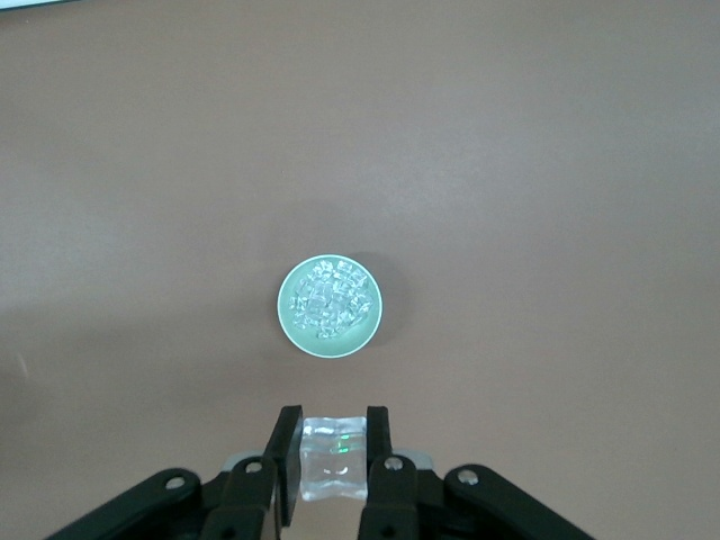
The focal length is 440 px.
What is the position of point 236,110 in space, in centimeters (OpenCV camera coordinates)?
(-17.0, -21.8, 58.7)

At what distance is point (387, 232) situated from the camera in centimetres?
60.0

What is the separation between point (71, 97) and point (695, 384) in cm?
96.0

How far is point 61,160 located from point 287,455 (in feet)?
2.119

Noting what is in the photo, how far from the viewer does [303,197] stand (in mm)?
597

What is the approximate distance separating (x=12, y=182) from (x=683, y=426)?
101.1 centimetres

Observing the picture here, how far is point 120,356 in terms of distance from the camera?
62.0 centimetres

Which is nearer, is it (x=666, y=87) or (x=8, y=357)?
(x=666, y=87)

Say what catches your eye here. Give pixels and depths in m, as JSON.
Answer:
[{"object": "bowl", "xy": [291, 326], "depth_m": 0.578}]

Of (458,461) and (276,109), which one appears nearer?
(276,109)

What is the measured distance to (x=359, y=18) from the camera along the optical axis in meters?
0.573

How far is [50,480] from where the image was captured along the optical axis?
0.639 metres

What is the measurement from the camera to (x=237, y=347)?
24.29 inches

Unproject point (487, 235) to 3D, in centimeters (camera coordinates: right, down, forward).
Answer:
(17.2, -5.0, 59.9)

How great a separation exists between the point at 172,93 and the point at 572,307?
0.624 m

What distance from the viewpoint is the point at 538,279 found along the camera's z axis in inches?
23.79

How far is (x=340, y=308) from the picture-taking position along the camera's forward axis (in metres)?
0.588
